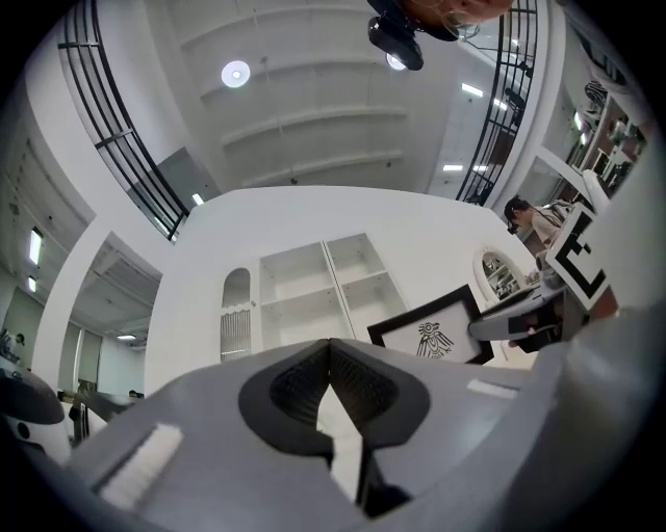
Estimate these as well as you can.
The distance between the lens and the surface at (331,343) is 0.3 ft.
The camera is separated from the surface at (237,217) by 5.4 ft.
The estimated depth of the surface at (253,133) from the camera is 7.8 ft.
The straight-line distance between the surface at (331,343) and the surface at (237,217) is 6.4 ft.
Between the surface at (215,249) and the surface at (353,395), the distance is 5.6 ft.
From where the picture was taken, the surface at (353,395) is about 0.3 ft away.
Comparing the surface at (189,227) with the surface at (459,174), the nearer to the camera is the surface at (189,227).
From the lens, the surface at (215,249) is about 4.4 ft away.
